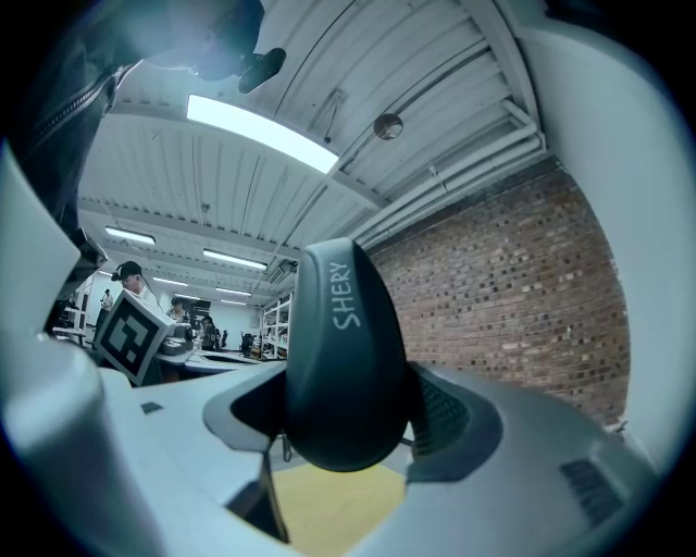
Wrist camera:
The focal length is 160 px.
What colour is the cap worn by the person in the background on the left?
Black
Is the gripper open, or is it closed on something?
Closed on an object
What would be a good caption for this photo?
A fisheye view from a gripper holding a dark, rounded object in a busy workshop with a brick wall.
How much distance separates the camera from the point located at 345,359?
Approximately 0.3 ft.
